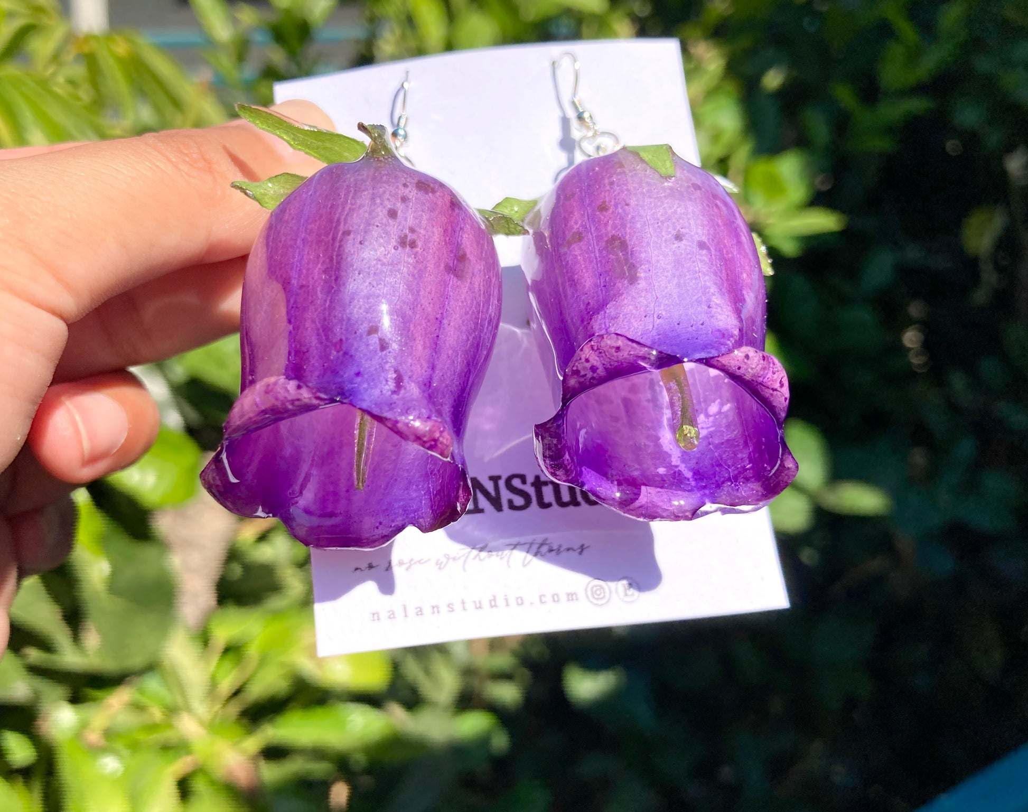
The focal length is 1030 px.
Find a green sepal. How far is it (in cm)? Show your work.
Location: (305, 136)
Endpoints: (235, 109), (361, 156)
Span in the image = sqrt((361 - 235)^2 + (156 - 109)^2) = 134 px
True span: about 1.8 cm
Distance from the camera = focal length * true span / span in the image = 1030 * 1.8 / 134 = 13.8 cm
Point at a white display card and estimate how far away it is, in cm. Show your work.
Location: (512, 502)
Endpoints: (507, 49), (543, 630)
Span in the image = sqrt((543 - 507)^2 + (630 - 49)^2) = 582 px
True span: about 9.3 cm
Distance from the camera = focal length * true span / span in the image = 1030 * 9.3 / 582 = 16.5 cm
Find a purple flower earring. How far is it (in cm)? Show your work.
Location: (358, 343)
Endpoints: (342, 545), (403, 89)
Span in the image = sqrt((403 - 342)^2 + (545 - 89)^2) = 460 px
True span: about 5.8 cm
Distance from the camera = focal length * true span / span in the image = 1030 * 5.8 / 460 = 13.0 cm
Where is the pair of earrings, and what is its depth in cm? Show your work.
Location: (432, 332)
Endpoints: (243, 344), (761, 336)
Span in the image = sqrt((761 - 243)^2 + (344 - 336)^2) = 518 px
True span: about 6.8 cm
Distance from the camera = focal length * true span / span in the image = 1030 * 6.8 / 518 = 13.5 cm
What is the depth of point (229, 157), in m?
0.15
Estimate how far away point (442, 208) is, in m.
0.13
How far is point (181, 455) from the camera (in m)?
0.18
